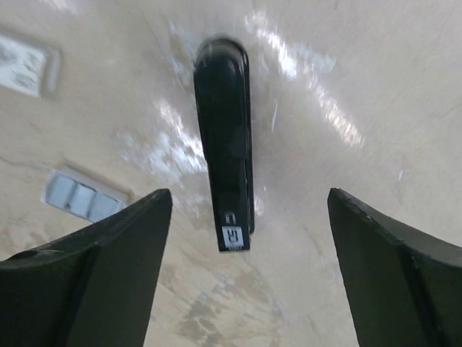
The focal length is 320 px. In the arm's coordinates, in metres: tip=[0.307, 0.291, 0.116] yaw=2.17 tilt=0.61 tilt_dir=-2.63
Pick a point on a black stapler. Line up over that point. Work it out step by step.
Black stapler: at (221, 76)
Going straight down, the gripper lands at: (245, 164)
Gap right in the image: about -0.013 m
Gap up in the image: about 0.052 m
Image right, in the arm's axes = (cos(yaw), sin(yaw)) = (cos(2.17), sin(2.17)) = (-0.564, 0.826)
Image up, in the arm's axes = (-sin(yaw), cos(yaw)) = (-0.826, -0.564)
Move = gap right * image right + gap up * image up = -0.013 * (-0.564, 0.826) + 0.052 * (-0.826, -0.564) = (-0.036, -0.040) m
New position = tip + move = (0.307, 0.291) + (-0.036, -0.040) = (0.271, 0.251) m
Distance to move = sqrt((-0.036)^2 + (-0.040)^2) = 0.054 m
Already lined up (within 0.02 m)? 0.054 >= 0.02, so no
